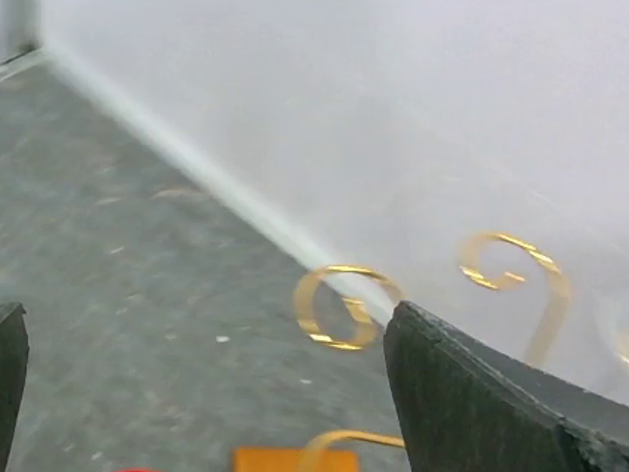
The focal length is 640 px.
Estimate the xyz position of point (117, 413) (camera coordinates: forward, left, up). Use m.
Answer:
(0.590, 0.189, -0.170)

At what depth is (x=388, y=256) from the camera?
742 mm

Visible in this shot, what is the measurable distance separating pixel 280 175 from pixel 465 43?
10.83 inches

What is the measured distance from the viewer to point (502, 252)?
0.658 metres

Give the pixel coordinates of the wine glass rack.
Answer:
(357,309)

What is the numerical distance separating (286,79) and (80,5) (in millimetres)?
322

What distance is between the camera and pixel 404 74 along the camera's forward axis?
610mm

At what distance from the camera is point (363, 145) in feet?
2.221

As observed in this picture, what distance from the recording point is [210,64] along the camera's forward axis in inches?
28.63

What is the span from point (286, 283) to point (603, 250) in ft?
1.052

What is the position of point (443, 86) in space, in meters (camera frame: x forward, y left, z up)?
(0.597, -0.112, 0.133)

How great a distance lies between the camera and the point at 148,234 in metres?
0.729

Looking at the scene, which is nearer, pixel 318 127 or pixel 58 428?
pixel 58 428

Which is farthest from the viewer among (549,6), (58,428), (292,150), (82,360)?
(292,150)

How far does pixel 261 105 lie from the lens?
72.0 centimetres

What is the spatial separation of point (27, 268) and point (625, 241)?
572mm

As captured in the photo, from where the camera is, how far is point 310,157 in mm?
725

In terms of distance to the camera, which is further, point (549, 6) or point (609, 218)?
point (609, 218)
